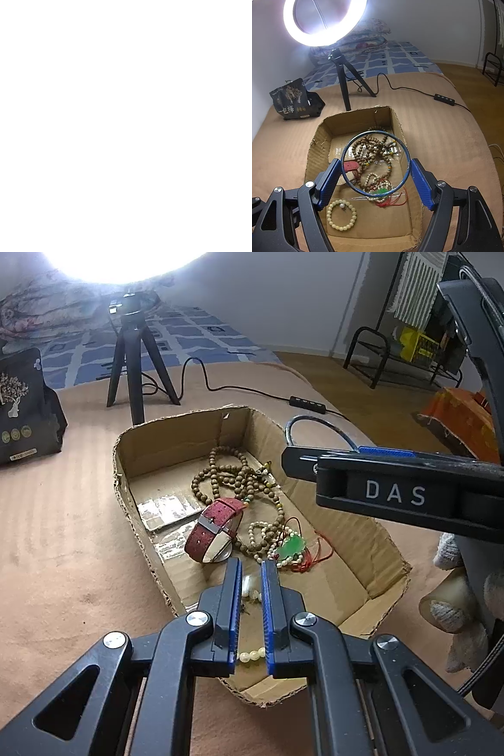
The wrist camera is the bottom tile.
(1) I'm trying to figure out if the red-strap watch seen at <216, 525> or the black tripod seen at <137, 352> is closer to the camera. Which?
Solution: The red-strap watch
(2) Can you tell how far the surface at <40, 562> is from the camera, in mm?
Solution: 193 millimetres
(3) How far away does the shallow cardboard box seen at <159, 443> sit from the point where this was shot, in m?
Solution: 0.267 metres
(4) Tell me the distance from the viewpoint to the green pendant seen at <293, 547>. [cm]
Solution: 24.2 centimetres
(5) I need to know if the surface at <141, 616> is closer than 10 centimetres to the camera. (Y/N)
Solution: N
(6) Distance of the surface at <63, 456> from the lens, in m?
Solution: 0.285 metres
